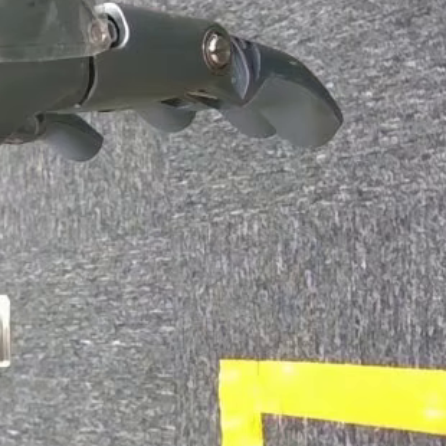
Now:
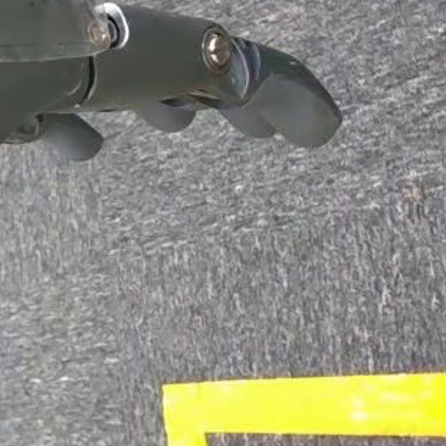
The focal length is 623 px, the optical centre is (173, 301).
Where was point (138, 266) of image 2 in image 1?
[203, 233]
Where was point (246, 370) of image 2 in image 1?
[312, 352]
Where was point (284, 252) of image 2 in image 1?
[365, 230]
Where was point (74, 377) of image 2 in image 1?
[126, 342]
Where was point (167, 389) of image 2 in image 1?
[224, 364]
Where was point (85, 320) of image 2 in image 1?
[142, 284]
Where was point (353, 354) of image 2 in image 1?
[433, 347]
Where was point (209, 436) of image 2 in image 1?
[265, 417]
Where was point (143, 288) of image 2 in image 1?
[206, 256]
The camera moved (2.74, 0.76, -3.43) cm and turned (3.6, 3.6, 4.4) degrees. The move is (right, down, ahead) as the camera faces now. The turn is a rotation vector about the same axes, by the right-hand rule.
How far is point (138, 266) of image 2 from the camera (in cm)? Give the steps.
Match in image 1: (203, 233)
Lens distortion: small
With the camera's turn undone = (203, 233) rotated by (-3.6, -3.6, -4.4) degrees = (160, 272)
Parallax in x = 160 − 138 = 22 px
Pixels from centre = 160 − 173 = -13 px
Depth = (focal length × move right − pixels from centre × move ahead) / parallax = (623 × 2.74 − (-13) × (-3.43)) / 22 = (1707.02 − 44.59) / 22 = 1662.43 / 22 = 75.6 cm
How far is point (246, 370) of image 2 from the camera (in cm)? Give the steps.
Match in image 1: (312, 352)
Lens distortion: small
With the camera's turn undone = (312, 352) rotated by (-3.6, -3.6, -4.4) degrees = (277, 381)
Parallax in x = 277 − 246 = 31 px
Pixels from centre = 277 − 173 = 104 px
Depth = (focal length × move right − pixels from centre × move ahead) / parallax = (623 × 2.74 − 104 × (-3.43)) / 31 = (1707.02 − (-356.72)) / 31 = 2063.74 / 31 = 66.6 cm
